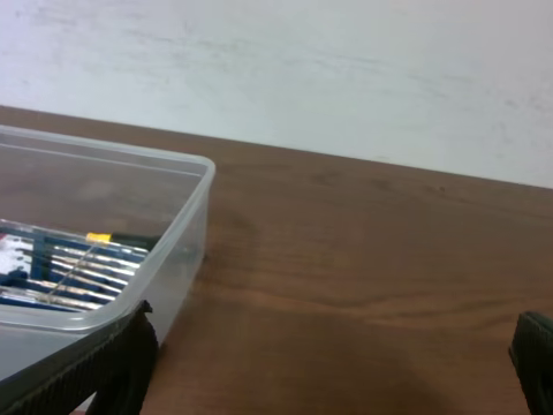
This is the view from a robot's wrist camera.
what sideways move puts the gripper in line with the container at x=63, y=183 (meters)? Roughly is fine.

0.24 meters left

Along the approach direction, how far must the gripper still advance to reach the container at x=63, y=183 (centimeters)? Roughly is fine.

approximately 23 centimeters

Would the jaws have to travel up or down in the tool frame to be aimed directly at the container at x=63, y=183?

down

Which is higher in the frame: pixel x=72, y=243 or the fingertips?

pixel x=72, y=243

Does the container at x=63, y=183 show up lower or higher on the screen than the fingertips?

higher

